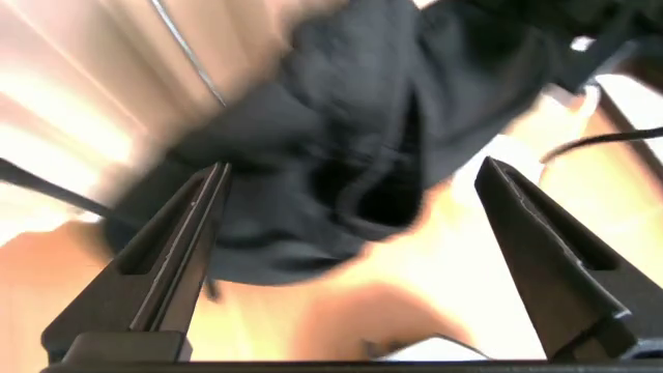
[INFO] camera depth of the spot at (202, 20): 76 cm
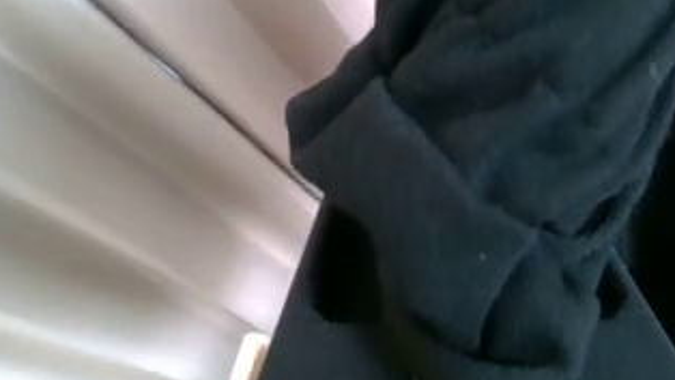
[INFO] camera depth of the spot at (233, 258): 124 cm
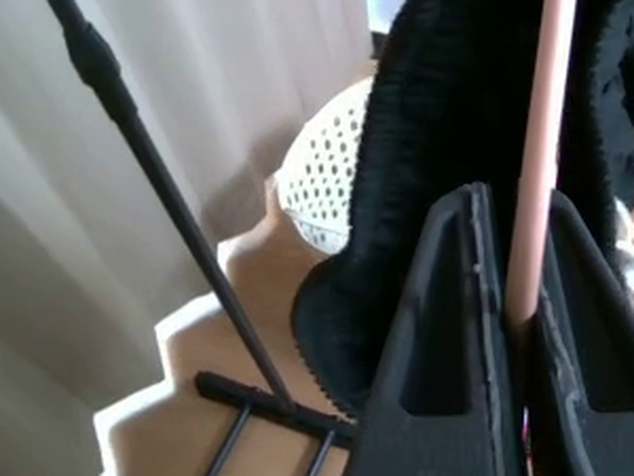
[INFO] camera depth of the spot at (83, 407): 128 cm
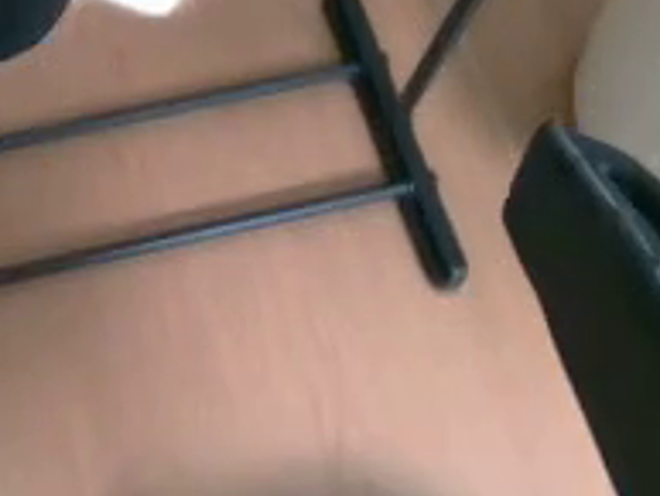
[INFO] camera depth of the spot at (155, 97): 143 cm
